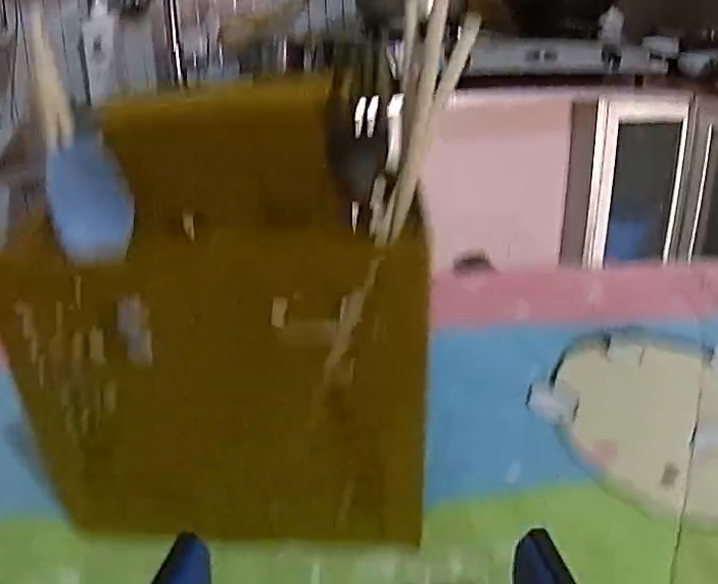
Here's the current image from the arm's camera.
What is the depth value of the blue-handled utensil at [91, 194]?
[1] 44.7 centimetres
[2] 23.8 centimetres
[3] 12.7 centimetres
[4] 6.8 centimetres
2
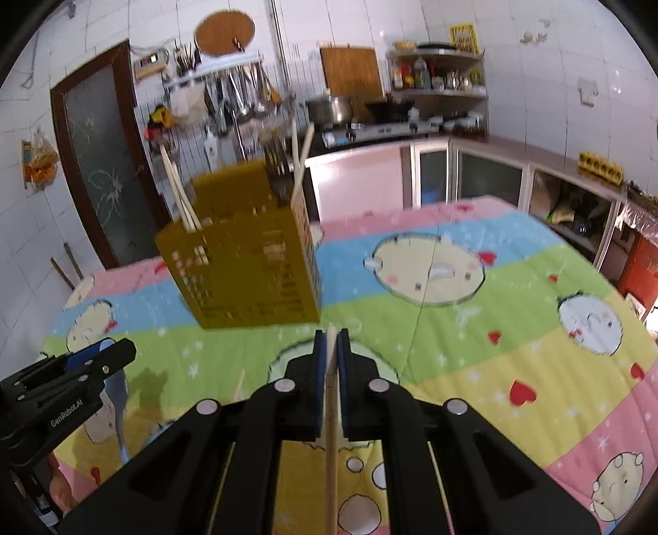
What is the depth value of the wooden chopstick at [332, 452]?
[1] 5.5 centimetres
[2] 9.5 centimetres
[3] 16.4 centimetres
2
